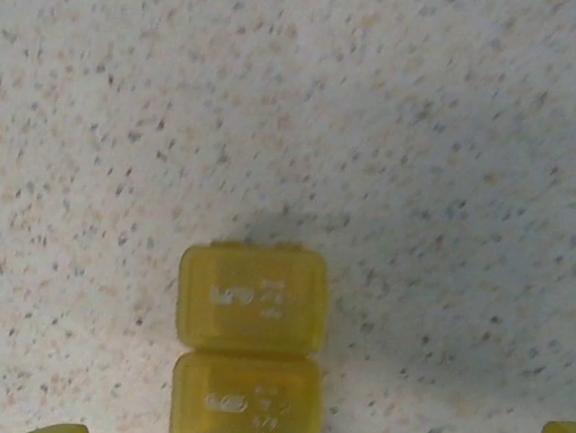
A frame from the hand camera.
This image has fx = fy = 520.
How far does the containers at (248,403) lie from the point of view of this shot?
Answer: ~5.3 in
What distance separates the spot at pixel (91,370) from the camera?
Answer: ~6.6 in
Guess how far the spot at pixel (414,71) is from the lens.
Answer: ~6.4 in
Distance from the spot at pixel (28,81) to the containers at (248,403)?
Answer: ~5.3 in
What is the distance between the camera and the spot at pixel (45,172)?
Answer: ~7.1 in
